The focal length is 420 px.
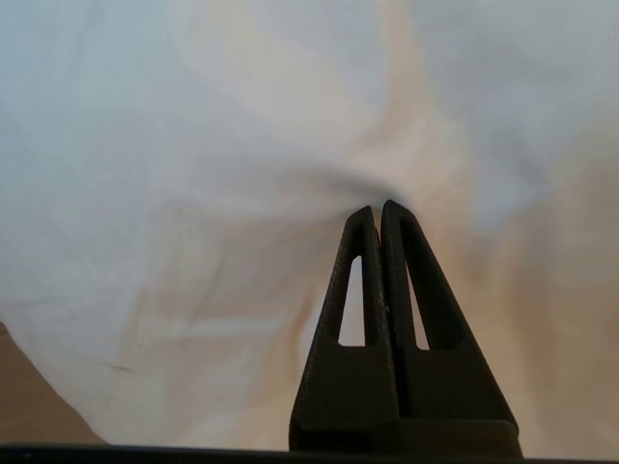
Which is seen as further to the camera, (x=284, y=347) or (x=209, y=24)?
(x=284, y=347)

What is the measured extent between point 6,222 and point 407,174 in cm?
14.2

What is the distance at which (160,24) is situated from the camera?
122mm

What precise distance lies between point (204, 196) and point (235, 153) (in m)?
0.018

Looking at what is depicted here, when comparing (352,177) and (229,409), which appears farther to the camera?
(229,409)

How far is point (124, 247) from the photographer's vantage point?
15.2 cm

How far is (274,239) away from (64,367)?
10.8 cm

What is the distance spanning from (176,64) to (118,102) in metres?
0.024

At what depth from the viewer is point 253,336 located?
166 millimetres

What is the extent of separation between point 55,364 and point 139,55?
0.426 feet

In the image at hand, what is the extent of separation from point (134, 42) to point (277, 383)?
0.133 m

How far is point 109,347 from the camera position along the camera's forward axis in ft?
0.556

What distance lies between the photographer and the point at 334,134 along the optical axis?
0.125 m

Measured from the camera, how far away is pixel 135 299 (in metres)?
0.159

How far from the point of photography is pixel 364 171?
128mm

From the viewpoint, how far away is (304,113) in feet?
0.410

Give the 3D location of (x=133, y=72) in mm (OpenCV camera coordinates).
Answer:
(-52, -48, 130)

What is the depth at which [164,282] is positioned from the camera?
6.13 inches

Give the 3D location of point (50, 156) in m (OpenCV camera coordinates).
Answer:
(-0.085, -0.025, 0.145)

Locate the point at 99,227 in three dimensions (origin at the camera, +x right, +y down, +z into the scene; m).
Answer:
(-0.072, -0.002, 0.151)

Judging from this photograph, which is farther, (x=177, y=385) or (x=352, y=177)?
(x=177, y=385)
